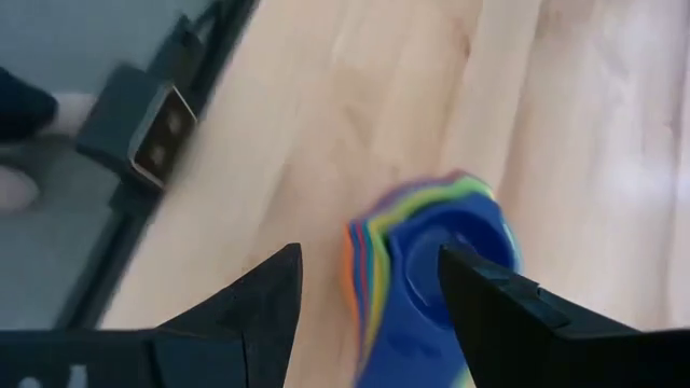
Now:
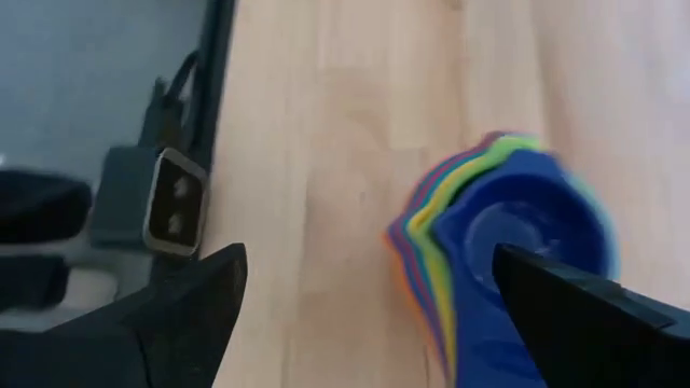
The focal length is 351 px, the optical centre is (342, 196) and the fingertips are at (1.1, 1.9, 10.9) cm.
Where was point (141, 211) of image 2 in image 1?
[129, 134]
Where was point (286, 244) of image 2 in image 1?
[250, 206]
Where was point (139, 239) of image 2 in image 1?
[123, 159]
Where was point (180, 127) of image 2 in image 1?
[189, 68]
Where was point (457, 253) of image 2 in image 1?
[401, 260]
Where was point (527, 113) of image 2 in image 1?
[493, 162]
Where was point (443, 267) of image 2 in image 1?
[386, 268]
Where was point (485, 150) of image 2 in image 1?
[450, 183]
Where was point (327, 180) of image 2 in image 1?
[304, 160]
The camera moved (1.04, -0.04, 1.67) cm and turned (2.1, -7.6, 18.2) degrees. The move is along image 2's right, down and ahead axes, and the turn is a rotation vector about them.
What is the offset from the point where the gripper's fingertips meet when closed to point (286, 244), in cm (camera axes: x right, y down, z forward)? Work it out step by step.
Match in image 1: (250, 206)
Lens distortion: small
With the camera's turn undone = (250, 206) rotated by (-2.1, 7.6, -18.2) degrees = (307, 239)
Shift in x = 307 - 286 = 21 px
Pixels from centre = 307 - 342 = -35 px
Depth = (focal length * move right - pixels from centre * move ahead) / shift = (351 * 1.04 - (-35) * 1.67) / 21 = (365.04 - (-58.45)) / 21 = 423.49 / 21 = 20.2 cm
Right of the camera = (x - centre x) * depth / focal length = (286 - 342) * 20.2 / 351 = -3.2 cm
Down from the camera = (y - centre y) * depth / focal length = (244 - 196) * 20.2 / 351 = 2.8 cm
From the fingertips = (right, down, depth) - fingertips = (-3.2, 2.8, 20.2) - (1.1, 1.9, 10.9) = (-4.3, 0.9, 9.3) cm
Between the fingers? no
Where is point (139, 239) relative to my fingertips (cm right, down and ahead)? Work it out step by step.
Match in image 1: (123, 159)
Lens distortion: small
With the camera's turn undone = (123, 159) rotated by (-2.1, 7.6, -18.2) degrees = (184, 232)
Shift in x = 184 - 139 = 45 px
Pixels from centre = 184 - 342 = -158 px
Depth = (focal length * move right - pixels from centre * move ahead) / shift = (351 * 1.04 - (-158) * 1.67) / 45 = (365.04 - (-263.86)) / 45 = 628.9 / 45 = 14.0 cm
Right of the camera = (x - centre x) * depth / focal length = (139 - 342) * 14.0 / 351 = -8.1 cm
Down from the camera = (y - centre y) * depth / focal length = (239 - 196) * 14.0 / 351 = 1.7 cm
From the fingertips = (right, down, depth) - fingertips = (-8.1, 1.7, 14.0) - (1.1, 1.9, 10.9) = (-9.2, -0.2, 3.1) cm
Between the fingers? no
